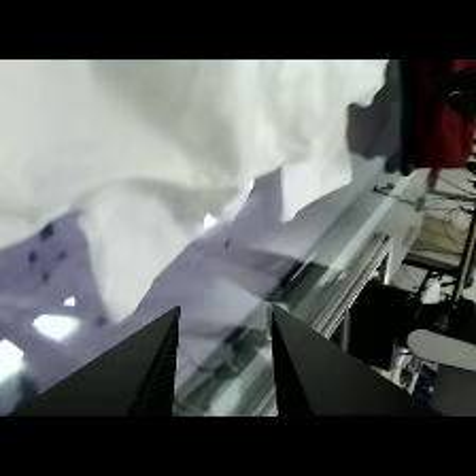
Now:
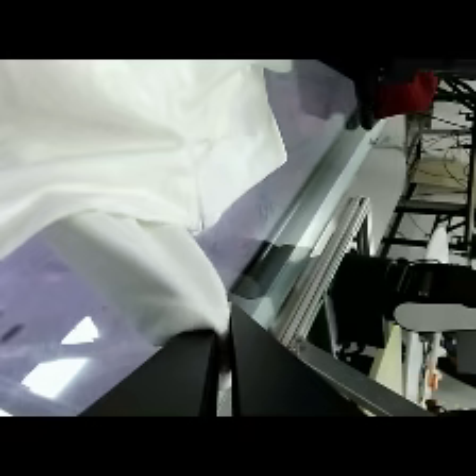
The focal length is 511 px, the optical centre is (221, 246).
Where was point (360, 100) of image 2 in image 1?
[401, 147]
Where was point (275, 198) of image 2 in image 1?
[323, 219]
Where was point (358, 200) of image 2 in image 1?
[382, 238]
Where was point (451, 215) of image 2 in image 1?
[442, 273]
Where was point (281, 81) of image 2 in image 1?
[351, 118]
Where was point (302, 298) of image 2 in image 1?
[324, 315]
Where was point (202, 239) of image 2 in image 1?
[266, 241]
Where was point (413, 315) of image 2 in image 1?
[420, 349]
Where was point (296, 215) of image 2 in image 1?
[335, 239]
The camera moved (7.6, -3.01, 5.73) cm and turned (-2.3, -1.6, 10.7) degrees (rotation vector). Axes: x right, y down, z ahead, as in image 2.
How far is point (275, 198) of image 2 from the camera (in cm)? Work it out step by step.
Match in image 1: (323, 219)
Lens distortion: small
Without the rotation = (323, 219) rotated by (2.3, 1.6, -10.7) degrees = (329, 178)
Disparity in x = 329 - 275 = 54 px
Pixels from centre = 329 - 221 = 108 px
Depth = (focal length × move right - pixels from centre × move ahead) / disparity = (511 × 7.6 - 108 × 5.73) / 54 = (3883.6 - 618.84) / 54 = 3264.76 / 54 = 60.5 cm
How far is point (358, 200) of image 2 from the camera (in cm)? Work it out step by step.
Match in image 1: (382, 238)
Lens distortion: small
Without the rotation = (382, 238) rotated by (2.3, 1.6, -10.7) degrees = (392, 186)
Disparity in x = 392 - 358 = 34 px
Pixels from centre = 392 - 221 = 171 px
Depth = (focal length × move right - pixels from centre × move ahead) / disparity = (511 × 7.6 - 171 × 5.73) / 34 = (3883.6 - 979.83) / 34 = 2903.77 / 34 = 85.4 cm
